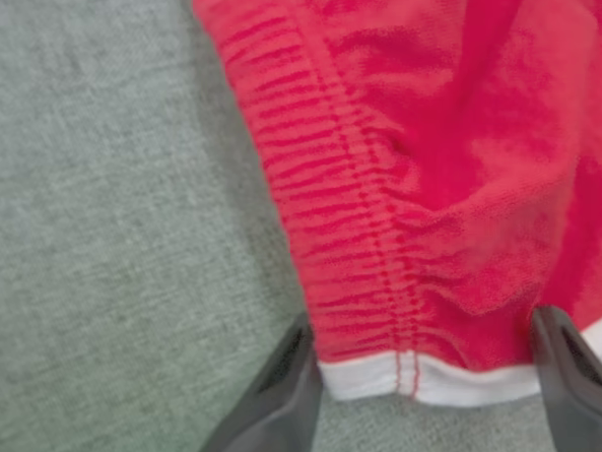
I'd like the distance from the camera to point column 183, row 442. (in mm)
About 96 mm from the camera.
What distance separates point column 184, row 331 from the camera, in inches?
About 3.9 in from the camera.
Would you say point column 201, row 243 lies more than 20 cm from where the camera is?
no
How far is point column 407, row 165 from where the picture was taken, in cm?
Close to 10.2 cm.
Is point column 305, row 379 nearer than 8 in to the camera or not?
yes
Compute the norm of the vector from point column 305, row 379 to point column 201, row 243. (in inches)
Roughly 1.3 in.
